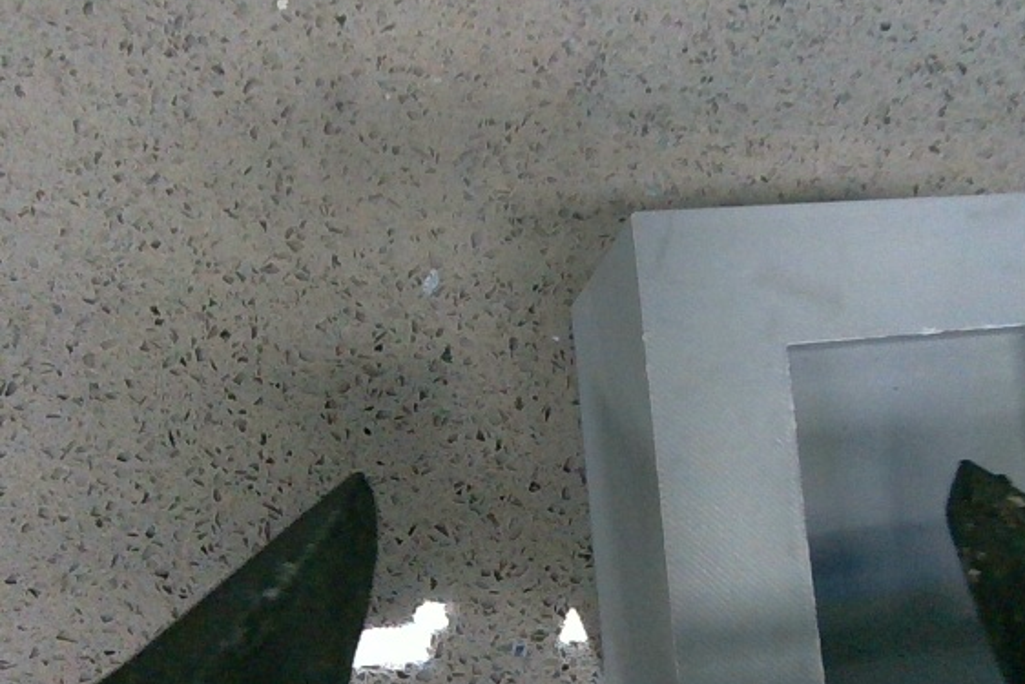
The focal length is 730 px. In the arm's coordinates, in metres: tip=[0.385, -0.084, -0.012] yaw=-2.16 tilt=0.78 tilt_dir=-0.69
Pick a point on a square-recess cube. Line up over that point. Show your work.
Square-recess cube: at (799, 661)
Where the gripper would land: (655, 493)
Error right in the image ≈ 0.019 m
Error up in the image ≈ -0.021 m
Image right, in the arm's axes = (cos(yaw), sin(yaw)) = (cos(-2.16), sin(-2.16)) = (-0.556, -0.831)
Image up, in the arm's axes = (-sin(yaw), cos(yaw)) = (0.831, -0.556)
Move = error right × image right + error up × image up = 0.019 × (-0.556, -0.831) + (-0.021) × (0.831, -0.556) = (-0.028, -0.004) m
Target = tip + move = (0.385, -0.084) + (-0.028, -0.004) = (0.357, -0.088) m
Distance to move = √((-0.028)² + (-0.004)²) = 0.028 m
Lined up to begin with (within 0.02 m)? 0.028 ≥ 0.02, so no
